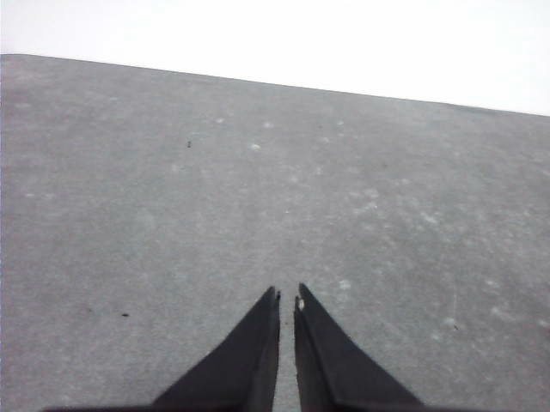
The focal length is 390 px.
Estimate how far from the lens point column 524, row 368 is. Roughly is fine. 255 millimeters.
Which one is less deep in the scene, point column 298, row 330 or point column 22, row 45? Point column 298, row 330.
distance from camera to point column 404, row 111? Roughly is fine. 682 millimeters.
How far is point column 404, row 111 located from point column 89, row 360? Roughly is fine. 615 millimeters.
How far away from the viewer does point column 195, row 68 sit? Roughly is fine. 691 millimeters.
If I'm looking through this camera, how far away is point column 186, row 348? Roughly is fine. 232 millimeters.
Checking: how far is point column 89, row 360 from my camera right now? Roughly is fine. 217 millimeters.
